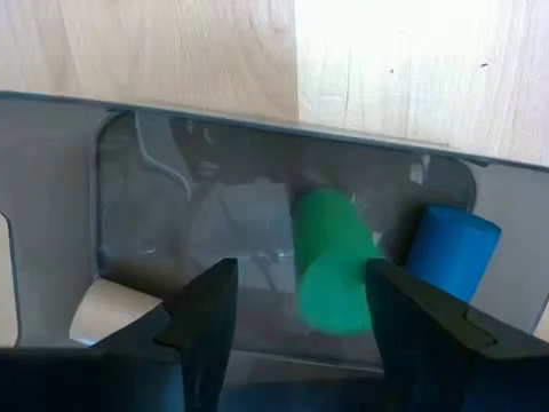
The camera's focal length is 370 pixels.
Prompt: What's the camera depth reading for the spot at x=55, y=110?
Response: The spot at x=55, y=110 sits about 16 cm away.

Prompt: What's the camera depth reading for the spot at x=160, y=290?
Response: The spot at x=160, y=290 sits about 19 cm away.

Prompt: What's the camera depth reading for the spot at x=63, y=26?
Response: The spot at x=63, y=26 sits about 15 cm away.

